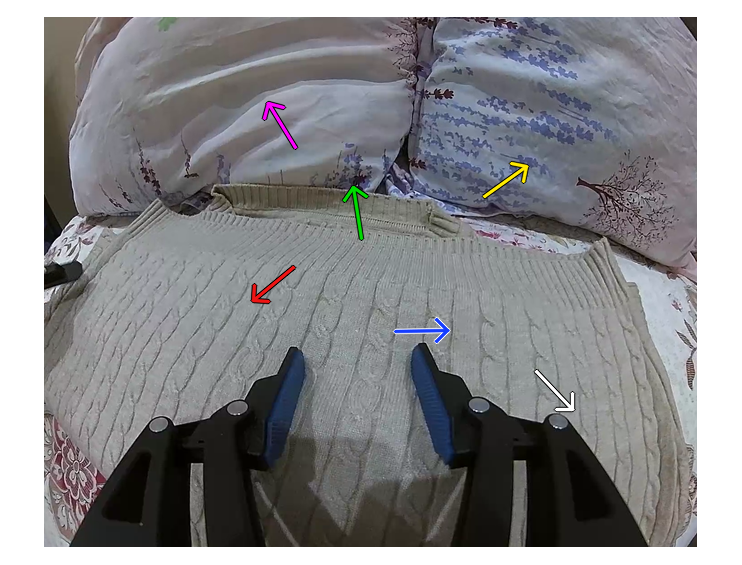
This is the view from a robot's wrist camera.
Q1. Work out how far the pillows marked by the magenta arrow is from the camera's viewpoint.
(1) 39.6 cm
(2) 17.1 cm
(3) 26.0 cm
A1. (2)

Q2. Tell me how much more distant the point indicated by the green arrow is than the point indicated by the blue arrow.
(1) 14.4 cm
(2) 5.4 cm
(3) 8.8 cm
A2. (3)

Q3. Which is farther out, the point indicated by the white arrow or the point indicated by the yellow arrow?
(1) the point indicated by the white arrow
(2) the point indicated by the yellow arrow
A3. (2)

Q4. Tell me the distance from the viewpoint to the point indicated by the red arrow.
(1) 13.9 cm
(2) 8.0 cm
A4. (1)

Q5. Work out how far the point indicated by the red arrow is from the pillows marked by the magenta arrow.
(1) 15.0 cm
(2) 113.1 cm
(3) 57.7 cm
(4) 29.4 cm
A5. (1)

